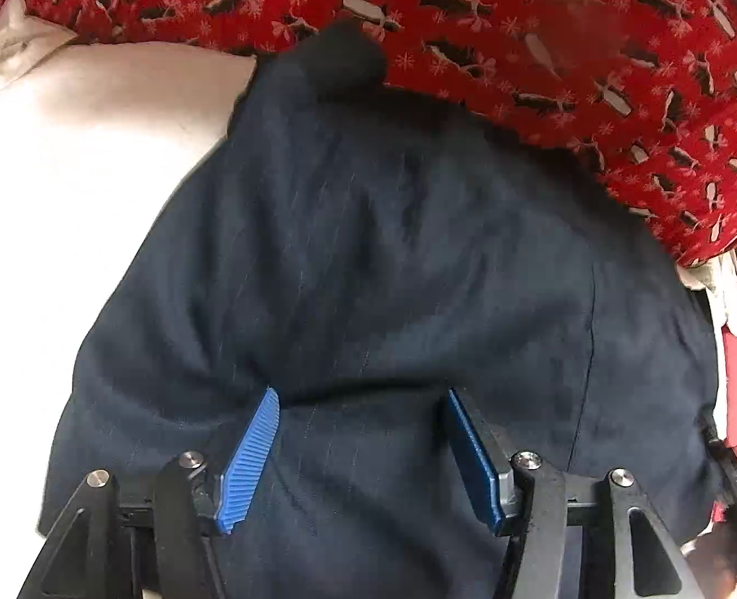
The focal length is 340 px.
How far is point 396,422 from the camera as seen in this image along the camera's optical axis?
0.113 m

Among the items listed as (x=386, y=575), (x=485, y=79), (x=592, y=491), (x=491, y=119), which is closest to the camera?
(x=592, y=491)

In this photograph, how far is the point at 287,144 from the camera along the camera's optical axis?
0.426 ft

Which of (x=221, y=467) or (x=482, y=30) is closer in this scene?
(x=221, y=467)

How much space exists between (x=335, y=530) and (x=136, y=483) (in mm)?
64

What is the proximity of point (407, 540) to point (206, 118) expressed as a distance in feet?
0.772

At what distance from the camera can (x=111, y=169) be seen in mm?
139

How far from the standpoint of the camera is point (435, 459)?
0.109 metres

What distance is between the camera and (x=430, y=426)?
0.373 feet

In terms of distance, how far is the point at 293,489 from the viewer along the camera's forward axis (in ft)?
0.319

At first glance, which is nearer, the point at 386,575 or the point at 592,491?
the point at 592,491

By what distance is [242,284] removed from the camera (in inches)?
4.40

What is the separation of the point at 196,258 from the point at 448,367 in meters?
0.100

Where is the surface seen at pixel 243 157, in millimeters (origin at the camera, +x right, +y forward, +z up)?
(-51, 124, 58)

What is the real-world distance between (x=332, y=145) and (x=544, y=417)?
0.149 metres

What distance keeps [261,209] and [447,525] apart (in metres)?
0.133

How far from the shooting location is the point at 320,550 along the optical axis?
8.7 centimetres

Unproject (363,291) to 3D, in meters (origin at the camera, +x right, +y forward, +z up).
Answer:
(-0.002, 0.119, 0.003)

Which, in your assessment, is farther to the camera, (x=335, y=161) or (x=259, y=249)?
(x=335, y=161)

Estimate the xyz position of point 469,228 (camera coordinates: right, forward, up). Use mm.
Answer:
(43, 137, 30)

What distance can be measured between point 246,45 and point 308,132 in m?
0.204

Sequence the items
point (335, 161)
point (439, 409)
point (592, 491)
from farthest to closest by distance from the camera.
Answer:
point (335, 161) → point (439, 409) → point (592, 491)

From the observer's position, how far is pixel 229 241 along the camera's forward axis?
0.114m
